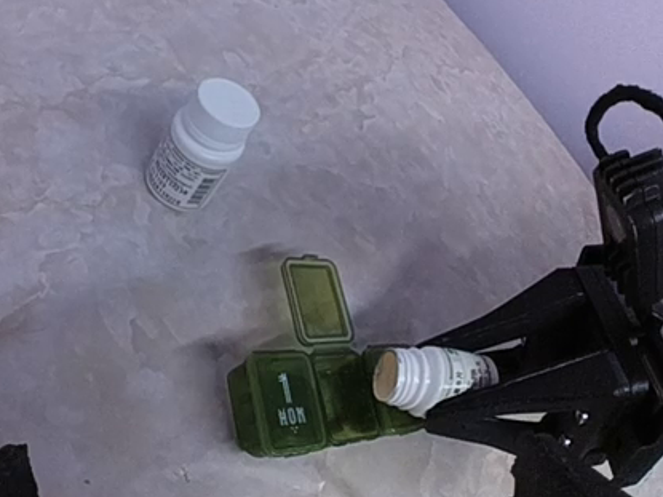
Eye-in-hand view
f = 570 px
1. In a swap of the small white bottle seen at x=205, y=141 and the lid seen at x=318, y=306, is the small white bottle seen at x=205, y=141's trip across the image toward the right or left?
right
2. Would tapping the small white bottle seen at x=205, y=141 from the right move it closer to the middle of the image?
no
